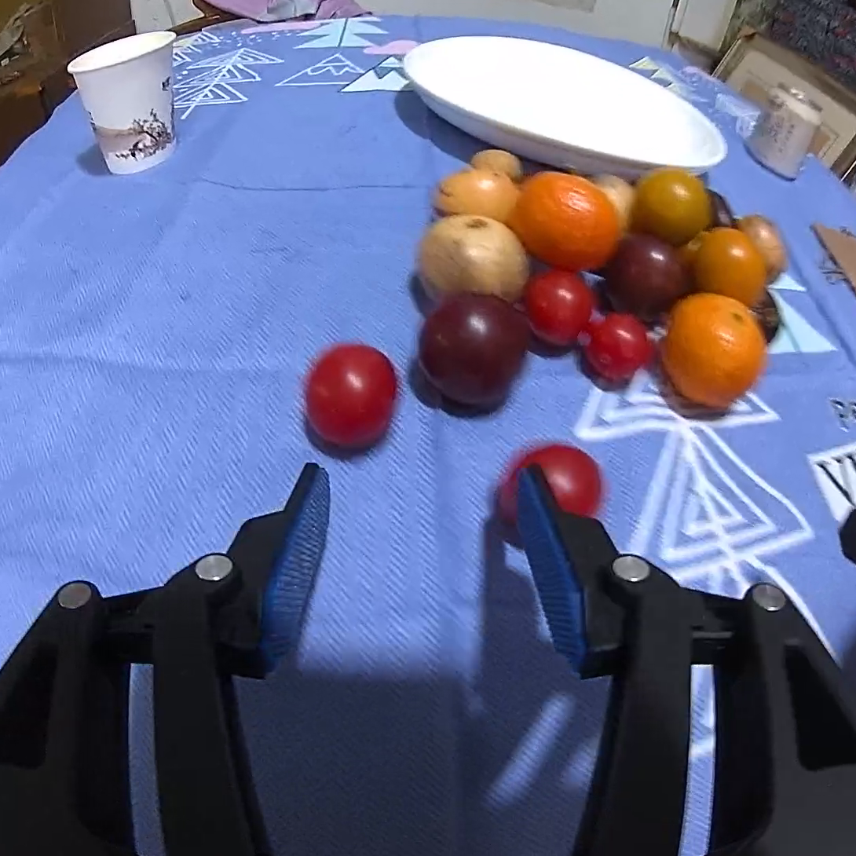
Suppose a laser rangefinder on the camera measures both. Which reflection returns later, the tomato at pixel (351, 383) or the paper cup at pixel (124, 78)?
the paper cup

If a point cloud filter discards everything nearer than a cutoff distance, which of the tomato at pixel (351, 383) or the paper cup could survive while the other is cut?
the paper cup

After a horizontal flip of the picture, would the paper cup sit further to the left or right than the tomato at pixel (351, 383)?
right

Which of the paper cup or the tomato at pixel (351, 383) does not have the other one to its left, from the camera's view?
the paper cup

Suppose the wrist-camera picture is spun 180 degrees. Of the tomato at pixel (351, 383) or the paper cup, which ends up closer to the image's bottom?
the paper cup

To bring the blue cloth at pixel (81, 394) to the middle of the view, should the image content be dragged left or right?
right

